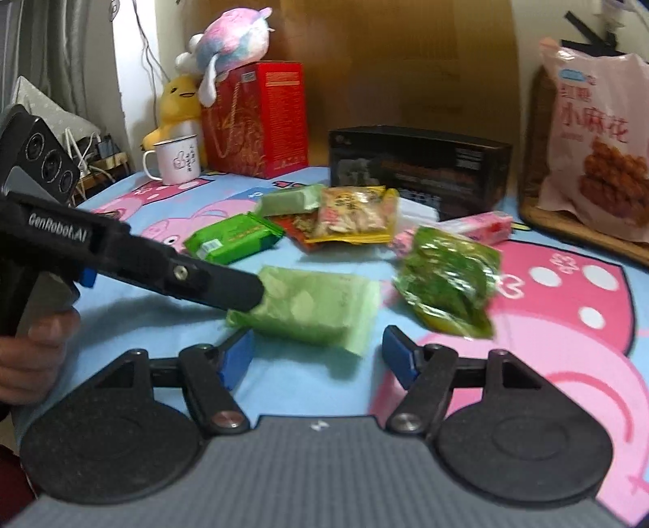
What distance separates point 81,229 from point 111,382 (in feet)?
0.18

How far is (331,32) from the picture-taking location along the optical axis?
412 millimetres

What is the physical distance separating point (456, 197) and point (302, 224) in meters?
0.15

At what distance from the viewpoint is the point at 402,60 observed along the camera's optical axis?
0.38m

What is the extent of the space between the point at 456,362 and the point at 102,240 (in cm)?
12.4

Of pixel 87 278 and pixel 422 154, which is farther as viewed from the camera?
pixel 422 154

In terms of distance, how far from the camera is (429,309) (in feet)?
0.56

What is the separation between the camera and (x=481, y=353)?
0.14m

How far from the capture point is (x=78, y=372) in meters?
0.15

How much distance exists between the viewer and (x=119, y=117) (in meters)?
0.68

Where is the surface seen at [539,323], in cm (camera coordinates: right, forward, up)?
(14.3, 15.2, -4.0)

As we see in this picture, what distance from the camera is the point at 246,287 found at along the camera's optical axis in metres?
0.13

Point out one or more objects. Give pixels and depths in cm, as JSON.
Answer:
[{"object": "red gift box", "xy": [255, 118], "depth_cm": 44.2}, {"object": "white mug", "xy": [176, 161], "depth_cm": 49.9}]

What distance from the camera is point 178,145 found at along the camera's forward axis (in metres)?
0.49

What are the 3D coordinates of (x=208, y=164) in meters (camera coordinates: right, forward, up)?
(-0.230, 0.590, 0.204)

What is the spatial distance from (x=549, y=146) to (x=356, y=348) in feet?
1.21

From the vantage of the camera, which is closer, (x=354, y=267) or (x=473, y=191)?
(x=354, y=267)
